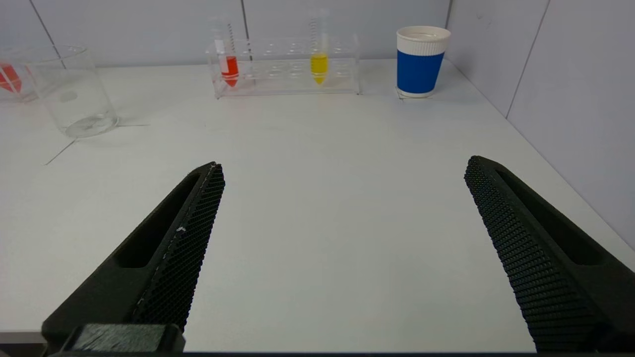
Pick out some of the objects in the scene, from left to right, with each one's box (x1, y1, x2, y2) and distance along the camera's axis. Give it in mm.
clear plastic cup: [19, 46, 119, 138]; 394 mm
clear test tube rack: [206, 35, 362, 99]; 638 mm
test tube: [213, 17, 239, 87]; 630 mm
test tube: [310, 9, 328, 85]; 636 mm
blue paper cup: [397, 26, 450, 98]; 451 mm

